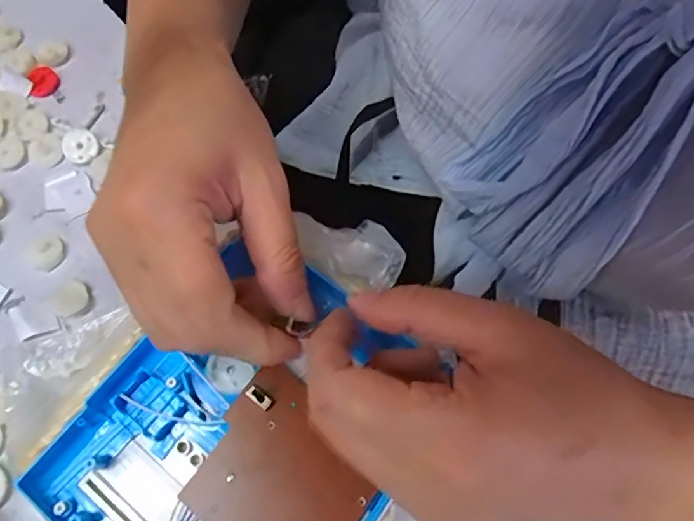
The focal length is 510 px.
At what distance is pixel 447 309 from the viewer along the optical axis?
0.19 m

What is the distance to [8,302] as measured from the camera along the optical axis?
0.912 feet

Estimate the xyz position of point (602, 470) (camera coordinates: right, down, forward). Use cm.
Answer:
(7.7, 6.5, 16.9)

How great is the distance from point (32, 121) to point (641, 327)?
1.345 ft

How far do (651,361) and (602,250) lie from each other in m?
0.18

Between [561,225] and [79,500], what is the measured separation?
9.50 inches

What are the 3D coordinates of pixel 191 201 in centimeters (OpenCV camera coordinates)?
(-5.0, -1.9, 15.8)

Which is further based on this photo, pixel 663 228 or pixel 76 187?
pixel 76 187

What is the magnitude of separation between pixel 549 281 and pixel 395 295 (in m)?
0.08

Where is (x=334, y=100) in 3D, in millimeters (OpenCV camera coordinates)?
(-12, -124, 395)

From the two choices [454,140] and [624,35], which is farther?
[454,140]

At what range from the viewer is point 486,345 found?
0.18 metres

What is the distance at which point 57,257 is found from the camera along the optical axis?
291 millimetres

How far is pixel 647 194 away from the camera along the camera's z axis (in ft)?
0.64

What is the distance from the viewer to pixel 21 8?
14.28 inches

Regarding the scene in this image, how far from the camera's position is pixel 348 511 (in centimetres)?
22.5

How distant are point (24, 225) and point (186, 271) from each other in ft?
0.70

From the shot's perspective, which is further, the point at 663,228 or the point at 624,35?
the point at 663,228

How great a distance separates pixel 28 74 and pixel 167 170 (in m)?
0.27

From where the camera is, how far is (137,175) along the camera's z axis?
157mm

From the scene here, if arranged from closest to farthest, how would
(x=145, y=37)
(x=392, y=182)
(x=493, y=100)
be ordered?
1. (x=145, y=37)
2. (x=493, y=100)
3. (x=392, y=182)

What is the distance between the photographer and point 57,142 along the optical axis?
1.053ft

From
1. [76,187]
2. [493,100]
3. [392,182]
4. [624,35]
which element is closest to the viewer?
[624,35]
